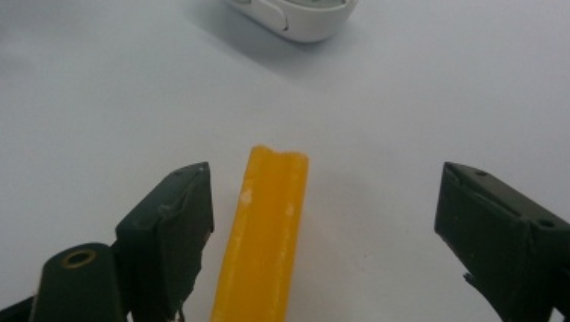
The block at pixel [260, 244]: more than 7 centimeters from the lens or not? True or false? true
Which is the more faraway one, the surface at [495, 77] or the surface at [366, 194]? the surface at [495, 77]
Is the distance from the camera to the surface at [458, 287] greater than the distance to the pale grey tabletop at pixel [446, 97]? True or false? false
What's the straight distance from the pale grey tabletop at pixel [446, 97] over to the block at pixel [260, 244] in centimeters? ~20.0 centimeters
How much distance separates the camera from the surface at [289, 73] in centimeters? ~26.4 centimeters
Which is farther from the spot the photo was taken from, the surface at [563, 179] or the surface at [259, 154]? the surface at [563, 179]
